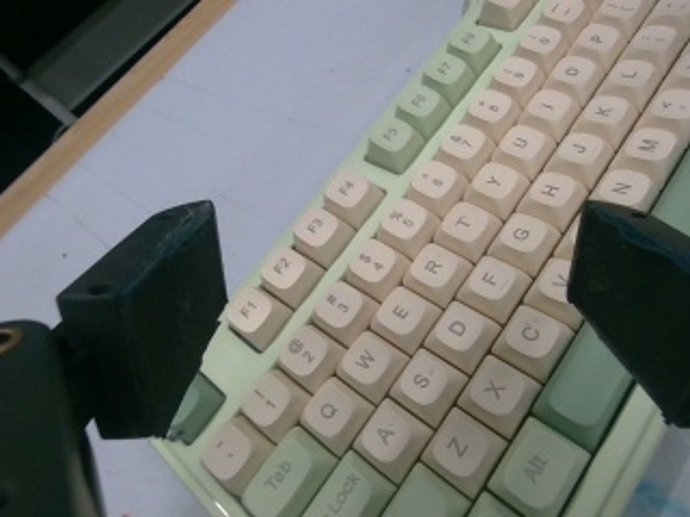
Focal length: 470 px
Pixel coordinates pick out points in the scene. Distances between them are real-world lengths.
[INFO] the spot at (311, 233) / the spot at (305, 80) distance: 157 mm
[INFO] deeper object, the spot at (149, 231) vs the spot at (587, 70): the spot at (587, 70)
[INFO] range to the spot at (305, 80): 292 mm
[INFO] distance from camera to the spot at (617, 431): 118 mm
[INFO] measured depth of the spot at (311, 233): 172 mm
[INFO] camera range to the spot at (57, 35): 1364 mm
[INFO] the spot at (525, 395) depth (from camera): 125 mm
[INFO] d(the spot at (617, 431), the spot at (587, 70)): 129 mm
